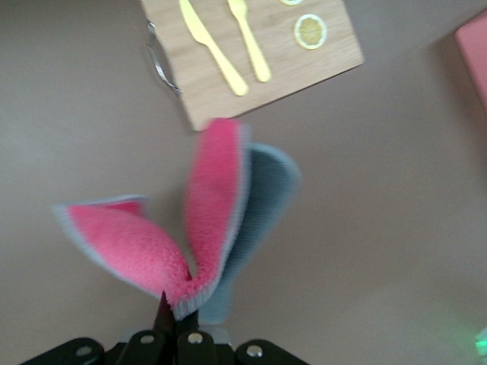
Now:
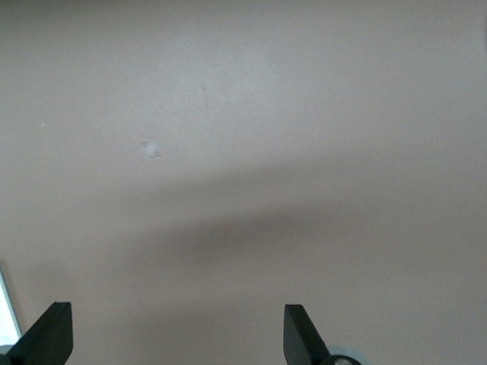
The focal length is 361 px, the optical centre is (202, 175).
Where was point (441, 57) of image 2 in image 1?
[112, 89]
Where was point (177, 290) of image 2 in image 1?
out of view
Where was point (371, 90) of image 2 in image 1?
[53, 128]
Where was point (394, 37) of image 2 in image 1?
[62, 76]
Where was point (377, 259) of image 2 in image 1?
[105, 288]
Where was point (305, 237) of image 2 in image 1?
[24, 287]
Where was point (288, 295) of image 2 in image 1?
[23, 351]
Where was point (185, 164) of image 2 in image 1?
out of view
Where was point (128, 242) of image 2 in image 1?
out of view
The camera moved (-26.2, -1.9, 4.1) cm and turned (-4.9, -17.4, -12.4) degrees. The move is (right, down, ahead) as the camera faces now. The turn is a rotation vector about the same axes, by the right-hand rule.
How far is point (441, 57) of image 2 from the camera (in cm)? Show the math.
Same point in image 1: (112, 89)
Lens distortion: small
With the camera's turn undone = (112, 89) rotated by (4.9, 17.4, 12.4) degrees = (246, 52)
Shift in x = 246 - 441 = -195 px
Pixels from centre = 246 - 202 = 44 px
Depth = (focal length * move right - pixels from centre * move ahead) / shift = (361 * (-26.2) - 44 * 4.1) / (-195) = (-9458.2 - 180.4) / (-195) = -9638.6 / (-195) = 49.4 cm
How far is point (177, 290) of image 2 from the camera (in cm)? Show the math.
Same point in image 1: out of view, so can't triangulate
Depth by eye ~ 54.6 cm
